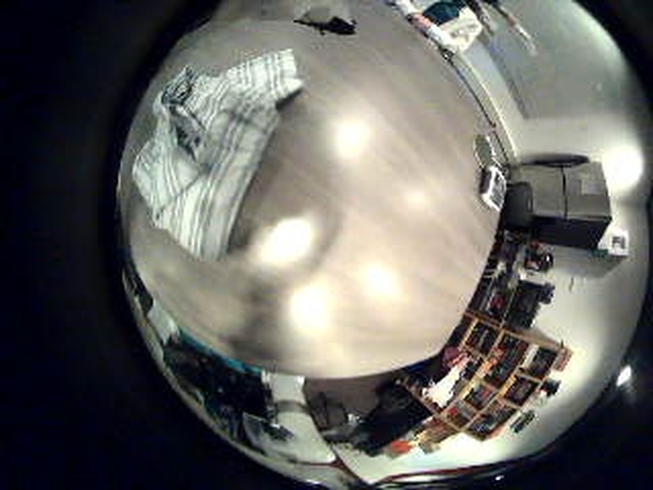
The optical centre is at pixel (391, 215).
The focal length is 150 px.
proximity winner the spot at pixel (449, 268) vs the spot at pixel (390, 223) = spot at pixel (390, 223)
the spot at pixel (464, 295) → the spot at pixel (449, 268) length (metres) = 0.202
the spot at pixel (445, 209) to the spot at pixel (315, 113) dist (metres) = 0.405
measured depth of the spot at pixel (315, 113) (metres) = 0.232
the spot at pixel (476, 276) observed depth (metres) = 0.595
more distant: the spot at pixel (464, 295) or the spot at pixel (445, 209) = spot at pixel (464, 295)
